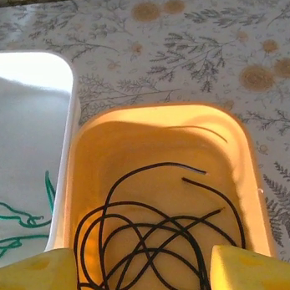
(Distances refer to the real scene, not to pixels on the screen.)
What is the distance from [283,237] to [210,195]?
7.8 cm

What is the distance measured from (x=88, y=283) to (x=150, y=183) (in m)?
0.117

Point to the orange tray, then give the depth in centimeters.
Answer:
(154, 113), 31.6 centimeters

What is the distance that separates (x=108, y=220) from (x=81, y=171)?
0.058 metres

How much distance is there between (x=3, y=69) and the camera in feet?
1.218

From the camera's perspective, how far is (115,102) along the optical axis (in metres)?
0.393

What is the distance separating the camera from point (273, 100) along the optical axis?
1.247ft

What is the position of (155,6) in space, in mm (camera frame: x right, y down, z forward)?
(15, -195, 458)

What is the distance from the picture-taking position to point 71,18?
1.505 feet

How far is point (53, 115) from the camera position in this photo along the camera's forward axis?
1.268 feet

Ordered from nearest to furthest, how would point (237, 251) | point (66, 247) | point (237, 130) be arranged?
point (237, 251) → point (66, 247) → point (237, 130)

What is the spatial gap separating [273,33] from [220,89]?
0.114m

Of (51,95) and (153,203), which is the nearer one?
(153,203)

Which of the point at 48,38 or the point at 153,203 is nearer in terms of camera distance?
the point at 153,203

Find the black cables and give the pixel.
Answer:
[154, 244]

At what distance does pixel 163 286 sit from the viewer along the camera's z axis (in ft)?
0.977

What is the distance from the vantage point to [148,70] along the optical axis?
41.0cm

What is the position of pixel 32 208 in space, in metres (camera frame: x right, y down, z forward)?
(-0.117, 0.066, 0.339)

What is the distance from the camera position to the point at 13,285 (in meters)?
0.070
